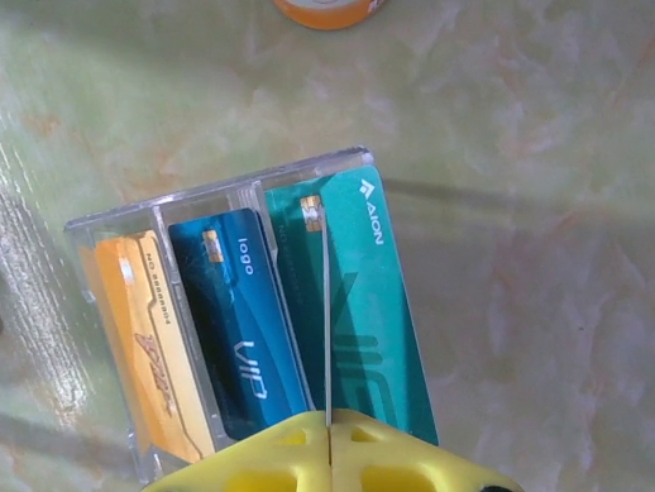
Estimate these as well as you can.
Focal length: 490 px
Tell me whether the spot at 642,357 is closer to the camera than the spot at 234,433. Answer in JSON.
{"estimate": false}
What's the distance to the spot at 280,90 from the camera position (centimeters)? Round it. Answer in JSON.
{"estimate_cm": 19}
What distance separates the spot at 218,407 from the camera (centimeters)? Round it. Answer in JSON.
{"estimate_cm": 17}
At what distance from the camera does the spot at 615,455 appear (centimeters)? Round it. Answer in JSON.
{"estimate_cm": 22}
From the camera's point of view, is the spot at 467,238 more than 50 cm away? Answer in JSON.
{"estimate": false}
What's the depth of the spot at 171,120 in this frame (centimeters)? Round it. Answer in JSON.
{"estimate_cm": 20}
